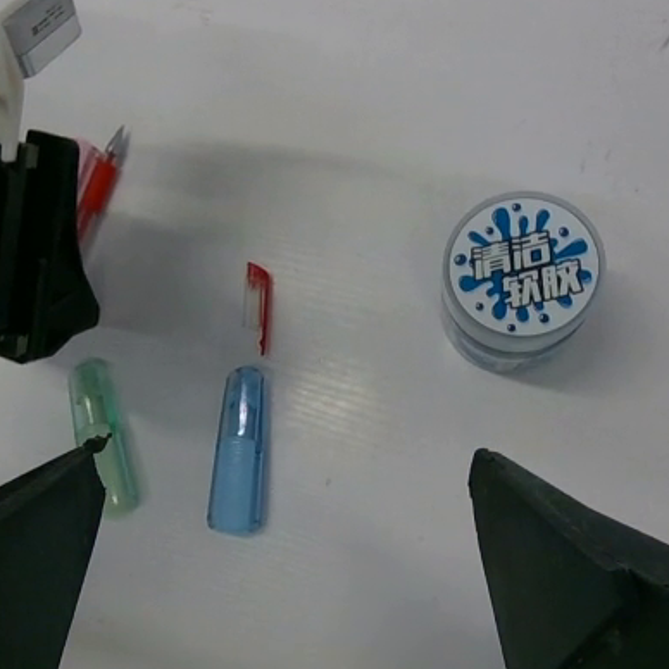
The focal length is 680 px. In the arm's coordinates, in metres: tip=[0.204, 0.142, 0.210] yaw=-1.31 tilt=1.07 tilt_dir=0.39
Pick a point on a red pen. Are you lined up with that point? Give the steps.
Red pen: at (106, 169)
Where the gripper would land, going straight down: (388, 488)
Offset right in the image ≈ -0.159 m
Offset up in the image ≈ 0.180 m
Image right, in the arm's axes = (cos(yaw), sin(yaw)) = (cos(-1.31), sin(-1.31)) = (0.258, -0.966)
Image up, in the arm's axes = (-sin(yaw), cos(yaw)) = (0.966, 0.258)
Move = offset right × image right + offset up × image up = -0.159 × (0.258, -0.966) + 0.180 × (0.966, 0.258) = (0.133, 0.200) m
New position = tip + move = (0.204, 0.142) + (0.133, 0.200) = (0.337, 0.342) m
Length of the move = √(0.133² + 0.200²) = 0.240 m
Lined up (within 0.02 m)? 0.240 ≥ 0.02, so no
